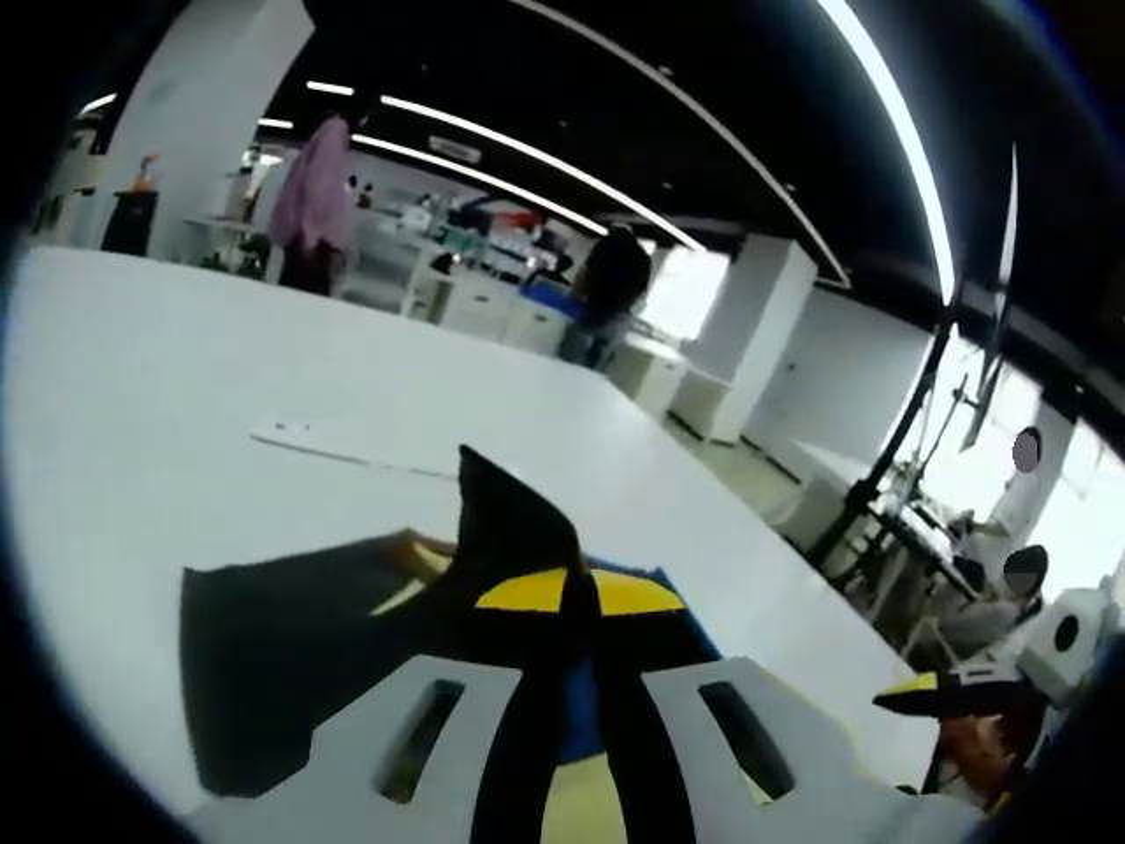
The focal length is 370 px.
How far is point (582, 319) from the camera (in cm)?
231.7
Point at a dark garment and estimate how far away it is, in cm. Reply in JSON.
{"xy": [619, 268], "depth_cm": 219.3}
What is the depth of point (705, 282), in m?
4.900
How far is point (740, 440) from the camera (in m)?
4.702
